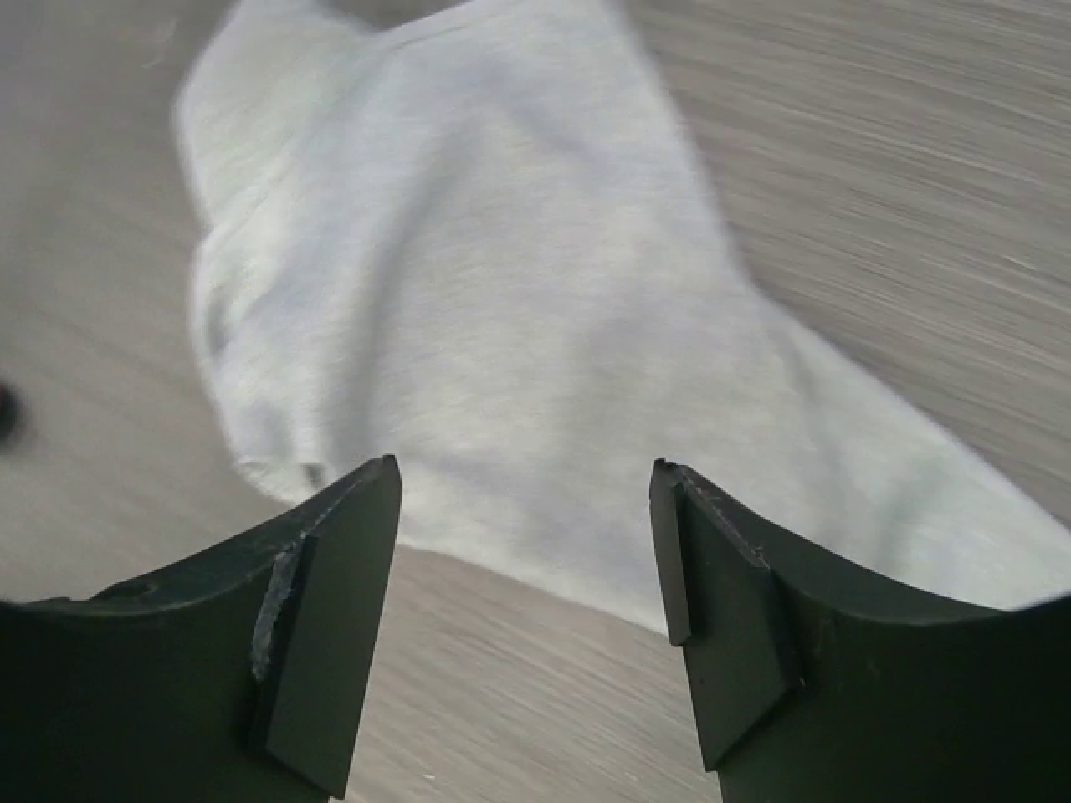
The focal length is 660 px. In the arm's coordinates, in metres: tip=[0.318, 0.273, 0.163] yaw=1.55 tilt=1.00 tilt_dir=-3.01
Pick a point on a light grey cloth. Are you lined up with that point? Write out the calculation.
Light grey cloth: at (471, 271)
Where the gripper would land, going straight down: (608, 476)
Gap right in the picture ~ -0.064 m
Gap up in the picture ~ 0.097 m
Picture right, in the arm's axes = (cos(yaw), sin(yaw)) = (cos(1.55), sin(1.55)) = (0.021, 1.000)
Picture up, in the arm's axes = (-sin(yaw), cos(yaw)) = (-1.000, 0.021)
Move = gap right * picture right + gap up * picture up = -0.064 * (0.021, 1.000) + 0.097 * (-1.000, 0.021) = (-0.098, -0.062) m
New position = tip + move = (0.318, 0.273) + (-0.098, -0.062) = (0.220, 0.211) m
Distance to move = sqrt((-0.098)**2 + (-0.062)**2) = 0.116 m
Lined up (within 0.02 m)? 0.116 >= 0.02, so no
